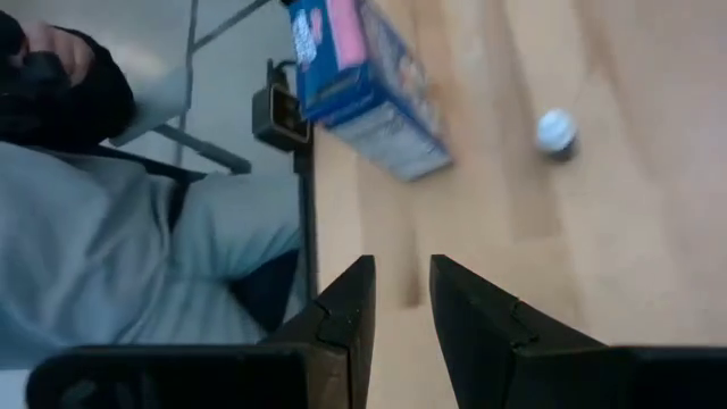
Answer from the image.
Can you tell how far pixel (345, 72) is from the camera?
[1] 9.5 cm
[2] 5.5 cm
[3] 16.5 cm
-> [3]
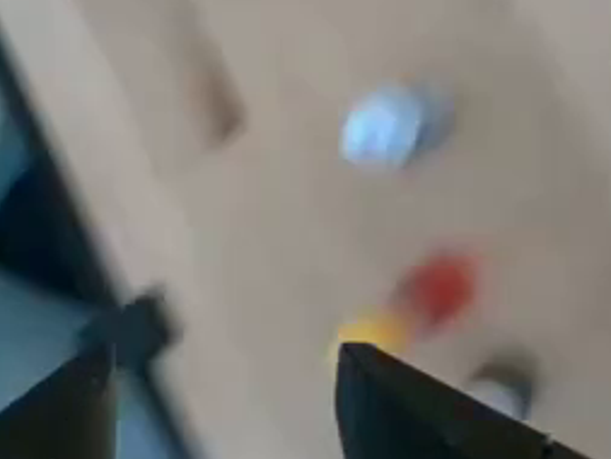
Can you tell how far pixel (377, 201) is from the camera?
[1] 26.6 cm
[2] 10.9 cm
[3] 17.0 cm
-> [1]
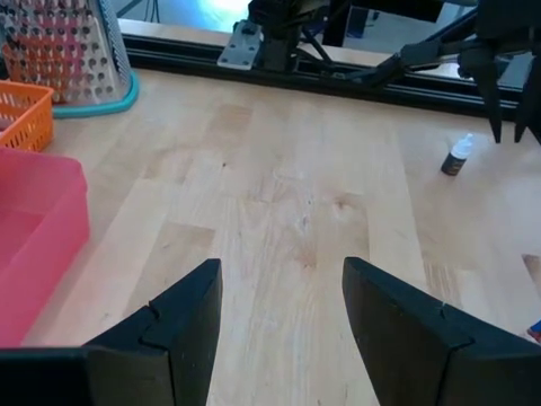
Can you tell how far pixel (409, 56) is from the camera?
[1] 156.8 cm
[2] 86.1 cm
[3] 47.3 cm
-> [3]
